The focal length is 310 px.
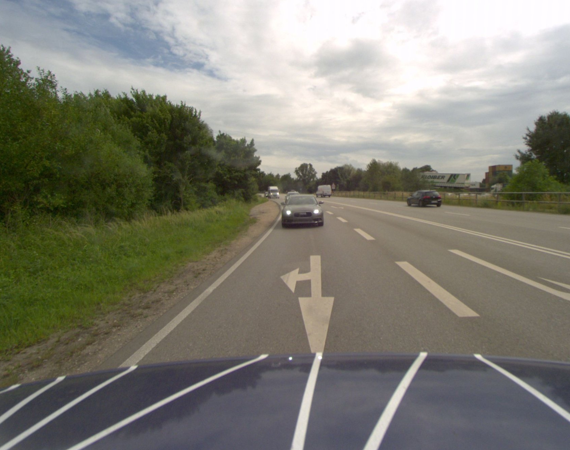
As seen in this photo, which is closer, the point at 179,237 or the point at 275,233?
the point at 179,237

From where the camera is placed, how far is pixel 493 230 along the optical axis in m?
10.8

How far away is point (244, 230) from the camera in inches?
569

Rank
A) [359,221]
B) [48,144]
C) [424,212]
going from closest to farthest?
[48,144] → [359,221] → [424,212]

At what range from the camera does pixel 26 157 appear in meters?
9.85

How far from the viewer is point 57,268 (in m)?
5.87

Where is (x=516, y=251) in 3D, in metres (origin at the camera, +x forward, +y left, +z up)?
(7.20, -5.84, -0.68)

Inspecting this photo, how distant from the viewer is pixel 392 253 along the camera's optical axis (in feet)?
25.3

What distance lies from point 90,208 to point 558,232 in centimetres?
1720

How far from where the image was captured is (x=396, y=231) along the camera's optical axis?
1168cm

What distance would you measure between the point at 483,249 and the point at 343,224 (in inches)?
301

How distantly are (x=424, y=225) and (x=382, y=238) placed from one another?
13.4 feet

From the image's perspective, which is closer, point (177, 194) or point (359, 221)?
point (359, 221)

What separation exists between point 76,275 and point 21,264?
3.67 feet

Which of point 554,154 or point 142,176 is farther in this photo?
point 554,154

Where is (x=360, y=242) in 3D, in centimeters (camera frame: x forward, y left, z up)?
(958, -245, -54)

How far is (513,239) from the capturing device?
8.92m

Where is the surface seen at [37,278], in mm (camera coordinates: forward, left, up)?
(6127, 4304, -903)

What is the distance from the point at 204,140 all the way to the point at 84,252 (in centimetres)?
1741

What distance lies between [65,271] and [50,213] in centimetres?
726

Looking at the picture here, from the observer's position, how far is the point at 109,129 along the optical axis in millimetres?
15322

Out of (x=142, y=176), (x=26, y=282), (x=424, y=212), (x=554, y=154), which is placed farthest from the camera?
(x=554, y=154)

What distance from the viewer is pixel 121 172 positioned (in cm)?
1324
